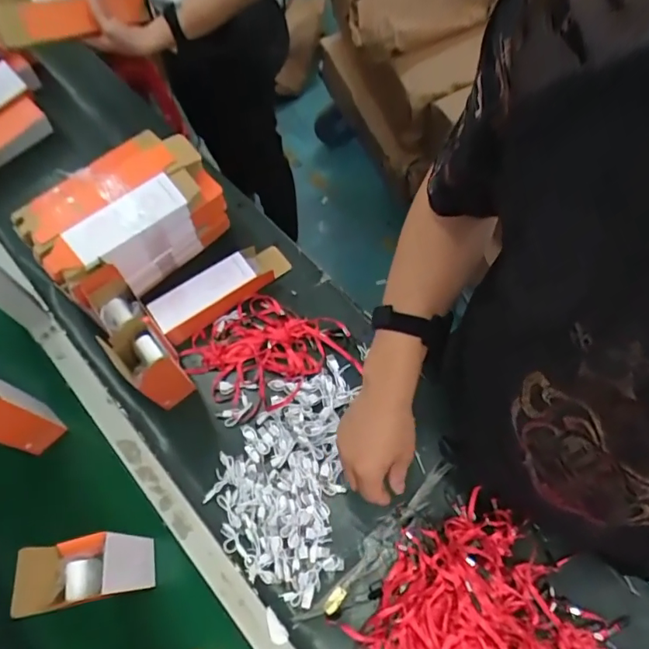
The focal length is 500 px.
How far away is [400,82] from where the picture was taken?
1145 mm

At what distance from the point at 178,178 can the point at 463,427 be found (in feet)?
1.889

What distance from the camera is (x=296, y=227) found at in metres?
1.684

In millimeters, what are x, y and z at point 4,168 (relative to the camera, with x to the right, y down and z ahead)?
(-638, -310, 997)

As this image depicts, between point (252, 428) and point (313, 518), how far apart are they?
0.544 feet

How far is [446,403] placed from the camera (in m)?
0.740

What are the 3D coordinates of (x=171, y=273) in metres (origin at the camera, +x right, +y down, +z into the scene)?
(-0.279, -0.093, 0.911)

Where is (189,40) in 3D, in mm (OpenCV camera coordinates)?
(-247, -521, 919)

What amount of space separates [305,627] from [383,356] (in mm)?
402

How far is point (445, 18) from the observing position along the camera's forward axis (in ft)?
3.604

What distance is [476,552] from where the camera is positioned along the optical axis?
673 mm

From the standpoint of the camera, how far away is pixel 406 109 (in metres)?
1.220

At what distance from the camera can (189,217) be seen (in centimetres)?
81.6

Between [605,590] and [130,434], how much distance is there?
0.729 m

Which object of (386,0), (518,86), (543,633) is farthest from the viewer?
(386,0)

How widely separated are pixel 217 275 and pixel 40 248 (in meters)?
0.267

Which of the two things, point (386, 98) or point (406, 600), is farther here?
point (386, 98)

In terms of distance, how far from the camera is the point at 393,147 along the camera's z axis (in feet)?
4.231

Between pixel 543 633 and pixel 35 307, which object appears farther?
pixel 35 307

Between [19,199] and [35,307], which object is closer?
[35,307]

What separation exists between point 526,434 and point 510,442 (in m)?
0.359

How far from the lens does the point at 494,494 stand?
0.721 metres

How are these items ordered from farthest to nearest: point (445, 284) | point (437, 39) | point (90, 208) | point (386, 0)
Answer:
point (437, 39)
point (386, 0)
point (90, 208)
point (445, 284)
